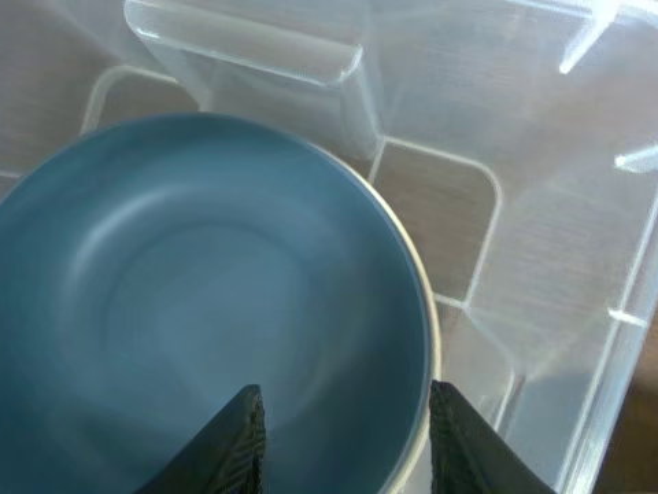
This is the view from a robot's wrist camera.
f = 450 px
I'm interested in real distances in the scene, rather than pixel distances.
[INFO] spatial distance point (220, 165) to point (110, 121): 10.6 centimeters
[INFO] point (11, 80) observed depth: 28.0 centimeters
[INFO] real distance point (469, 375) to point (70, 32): 31.2 centimeters
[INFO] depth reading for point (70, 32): 27.5 centimeters
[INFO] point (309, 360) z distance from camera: 22.7 centimeters
